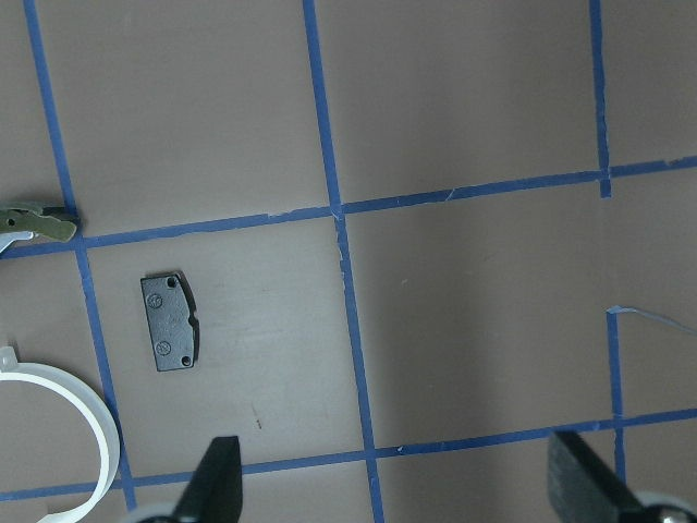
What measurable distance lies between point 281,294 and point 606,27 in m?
0.37

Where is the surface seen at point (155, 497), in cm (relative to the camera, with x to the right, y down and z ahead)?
(-19.4, 23.1, 49.8)

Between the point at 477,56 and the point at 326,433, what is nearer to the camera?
the point at 477,56

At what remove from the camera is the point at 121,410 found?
48.6cm

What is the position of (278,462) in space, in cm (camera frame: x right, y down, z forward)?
(-7.1, 19.4, 49.3)

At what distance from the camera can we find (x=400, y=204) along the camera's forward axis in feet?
1.50

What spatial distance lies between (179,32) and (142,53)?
0.04 meters

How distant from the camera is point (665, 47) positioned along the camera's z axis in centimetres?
43.7

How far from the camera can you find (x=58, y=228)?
1.438 feet

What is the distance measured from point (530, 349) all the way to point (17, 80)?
52.4 centimetres

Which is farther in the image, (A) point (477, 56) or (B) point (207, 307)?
(B) point (207, 307)

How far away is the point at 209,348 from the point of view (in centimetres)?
47.7

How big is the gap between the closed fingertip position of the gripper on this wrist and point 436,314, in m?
0.32

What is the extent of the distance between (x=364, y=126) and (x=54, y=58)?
0.912 feet

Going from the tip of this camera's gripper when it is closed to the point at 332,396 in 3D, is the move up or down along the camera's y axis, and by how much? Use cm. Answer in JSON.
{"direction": "down", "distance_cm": 6.9}

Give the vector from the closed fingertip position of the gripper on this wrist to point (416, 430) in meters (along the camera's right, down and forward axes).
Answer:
(0.050, 0.104, 0.327)

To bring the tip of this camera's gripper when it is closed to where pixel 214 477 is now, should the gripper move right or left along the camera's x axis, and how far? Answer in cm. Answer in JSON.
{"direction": "left", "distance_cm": 4.5}

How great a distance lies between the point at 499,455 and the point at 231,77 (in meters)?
0.43

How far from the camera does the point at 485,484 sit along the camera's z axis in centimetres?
49.5

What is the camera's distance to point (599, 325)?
0.47m

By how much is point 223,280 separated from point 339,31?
0.24m

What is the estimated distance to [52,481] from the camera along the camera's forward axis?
1.627 ft

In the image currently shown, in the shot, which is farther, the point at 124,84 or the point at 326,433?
the point at 326,433

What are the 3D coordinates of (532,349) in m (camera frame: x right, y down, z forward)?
(0.170, 0.081, 0.475)

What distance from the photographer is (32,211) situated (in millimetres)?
431
